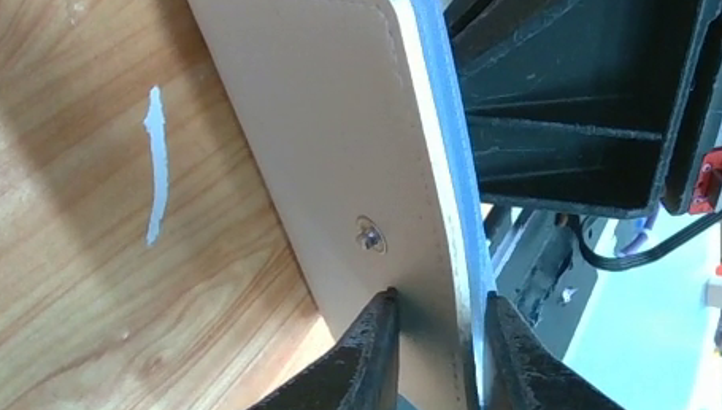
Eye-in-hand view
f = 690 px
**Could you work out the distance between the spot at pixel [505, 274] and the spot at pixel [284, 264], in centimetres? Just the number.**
14.7

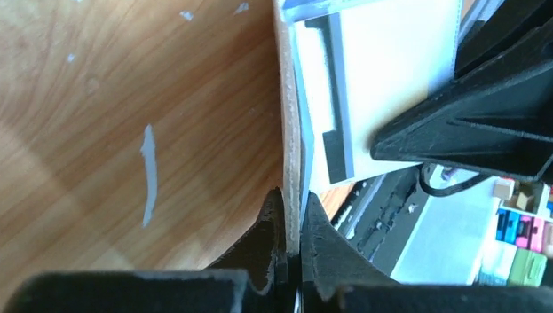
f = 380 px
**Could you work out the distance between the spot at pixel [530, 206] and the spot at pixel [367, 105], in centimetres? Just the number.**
480.4

